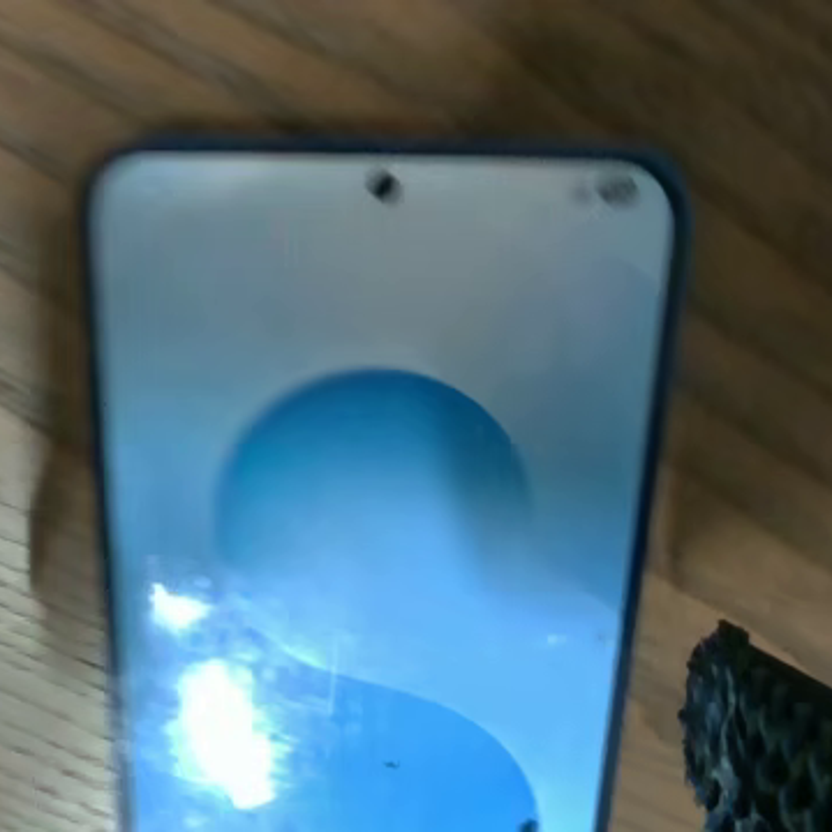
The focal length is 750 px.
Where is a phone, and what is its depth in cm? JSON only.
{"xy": [384, 310], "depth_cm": 9.7}
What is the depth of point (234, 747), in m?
0.11
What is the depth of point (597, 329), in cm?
9.8
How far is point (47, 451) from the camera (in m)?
0.11
